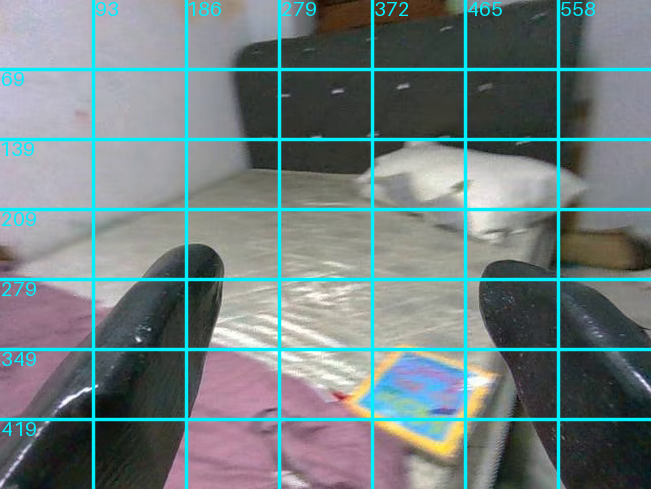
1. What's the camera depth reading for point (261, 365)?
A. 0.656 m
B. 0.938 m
A
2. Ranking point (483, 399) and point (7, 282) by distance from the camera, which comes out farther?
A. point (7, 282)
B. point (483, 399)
A
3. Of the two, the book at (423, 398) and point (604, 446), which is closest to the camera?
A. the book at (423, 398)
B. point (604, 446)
B
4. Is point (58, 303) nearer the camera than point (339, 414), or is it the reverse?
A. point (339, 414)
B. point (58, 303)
A
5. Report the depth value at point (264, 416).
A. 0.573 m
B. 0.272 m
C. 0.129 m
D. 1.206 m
A
